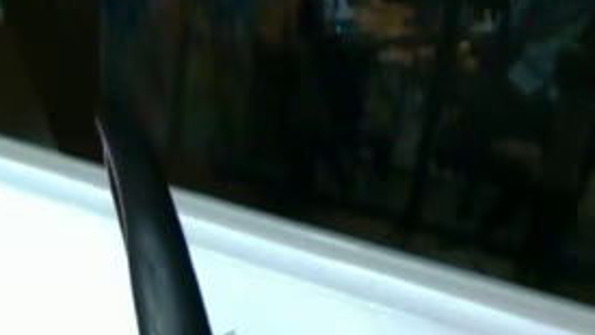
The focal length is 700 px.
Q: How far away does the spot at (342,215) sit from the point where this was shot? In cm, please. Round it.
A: Approx. 69 centimetres
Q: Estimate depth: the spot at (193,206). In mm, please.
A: Approx. 691 millimetres
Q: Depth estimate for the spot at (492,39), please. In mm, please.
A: Approx. 589 millimetres
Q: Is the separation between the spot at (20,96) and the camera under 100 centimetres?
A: Yep
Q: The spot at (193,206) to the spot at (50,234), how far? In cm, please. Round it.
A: Approx. 18 centimetres
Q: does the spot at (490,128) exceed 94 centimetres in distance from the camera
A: Nope
